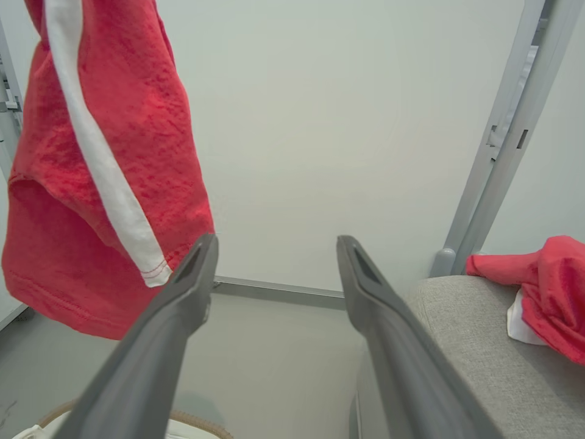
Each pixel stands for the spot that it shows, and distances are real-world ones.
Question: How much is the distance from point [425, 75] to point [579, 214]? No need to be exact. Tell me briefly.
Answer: About 17 in.

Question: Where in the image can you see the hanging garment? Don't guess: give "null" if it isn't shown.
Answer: [108, 153]

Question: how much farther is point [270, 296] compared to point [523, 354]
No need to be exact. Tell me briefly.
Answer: Just about 22 in.

